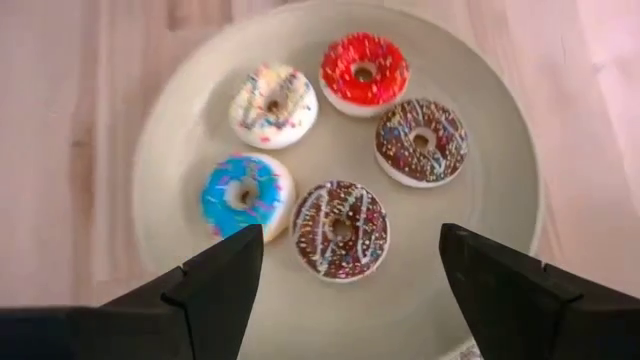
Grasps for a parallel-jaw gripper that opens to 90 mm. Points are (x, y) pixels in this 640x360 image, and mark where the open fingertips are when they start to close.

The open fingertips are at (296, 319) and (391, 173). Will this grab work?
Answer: No

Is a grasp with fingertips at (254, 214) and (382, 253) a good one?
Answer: No

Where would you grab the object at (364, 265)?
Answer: [[267, 248], [405, 223]]

